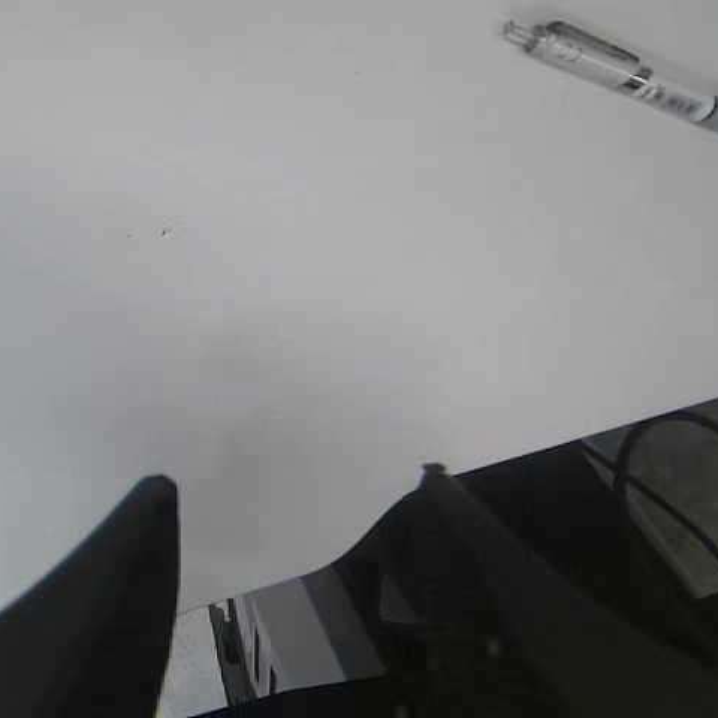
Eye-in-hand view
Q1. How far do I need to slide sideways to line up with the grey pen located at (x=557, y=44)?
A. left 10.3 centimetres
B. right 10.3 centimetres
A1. B

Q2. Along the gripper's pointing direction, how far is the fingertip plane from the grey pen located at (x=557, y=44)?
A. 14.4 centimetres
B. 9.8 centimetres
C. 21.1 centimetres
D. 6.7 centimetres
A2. C

